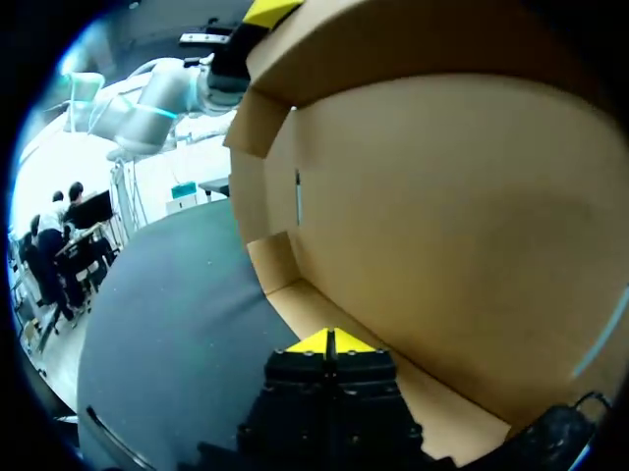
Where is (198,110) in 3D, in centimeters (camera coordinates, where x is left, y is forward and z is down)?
(23.4, 24.5, -25.3)

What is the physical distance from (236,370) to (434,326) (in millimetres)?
107

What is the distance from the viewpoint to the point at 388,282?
100 millimetres

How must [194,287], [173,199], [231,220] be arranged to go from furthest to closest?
[173,199]
[231,220]
[194,287]

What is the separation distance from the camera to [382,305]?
106 mm

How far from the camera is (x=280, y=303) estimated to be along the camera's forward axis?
14.9 cm

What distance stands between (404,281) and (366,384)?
0.050 metres

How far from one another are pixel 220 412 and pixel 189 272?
0.168m

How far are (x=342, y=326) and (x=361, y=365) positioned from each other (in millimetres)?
61

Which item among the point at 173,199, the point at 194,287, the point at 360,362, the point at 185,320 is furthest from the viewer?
the point at 173,199

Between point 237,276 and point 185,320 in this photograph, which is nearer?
point 185,320

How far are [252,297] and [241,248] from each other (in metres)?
0.107

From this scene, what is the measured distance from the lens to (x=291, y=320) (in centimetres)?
13.3

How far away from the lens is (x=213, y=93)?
169 mm

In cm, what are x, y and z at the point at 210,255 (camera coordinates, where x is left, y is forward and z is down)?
(14.6, 22.5, 0.4)

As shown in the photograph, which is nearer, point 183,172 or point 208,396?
point 208,396

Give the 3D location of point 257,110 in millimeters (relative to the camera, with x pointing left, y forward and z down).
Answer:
(48, 109, -96)

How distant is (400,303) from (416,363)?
0.039 meters

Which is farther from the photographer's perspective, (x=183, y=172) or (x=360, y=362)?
(x=183, y=172)

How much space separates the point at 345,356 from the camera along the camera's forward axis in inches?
2.94

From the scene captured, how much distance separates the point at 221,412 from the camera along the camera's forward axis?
2.68 inches

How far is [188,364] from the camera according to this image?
91 millimetres

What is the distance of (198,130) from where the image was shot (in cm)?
152.0
